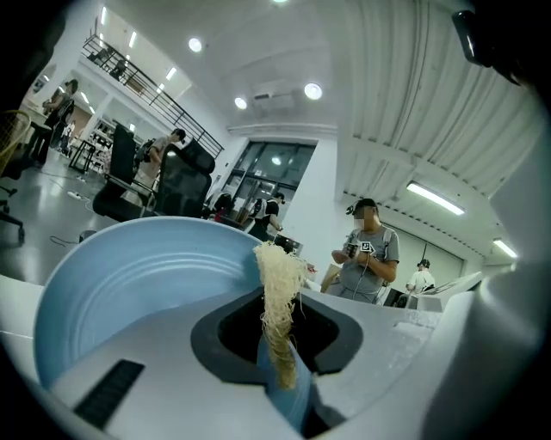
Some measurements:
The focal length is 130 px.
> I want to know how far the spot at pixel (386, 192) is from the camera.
233 centimeters
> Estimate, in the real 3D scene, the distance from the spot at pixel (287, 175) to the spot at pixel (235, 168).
218 centimeters
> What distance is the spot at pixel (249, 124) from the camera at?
441 centimeters
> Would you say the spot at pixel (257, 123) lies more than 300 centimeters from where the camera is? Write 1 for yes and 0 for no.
1
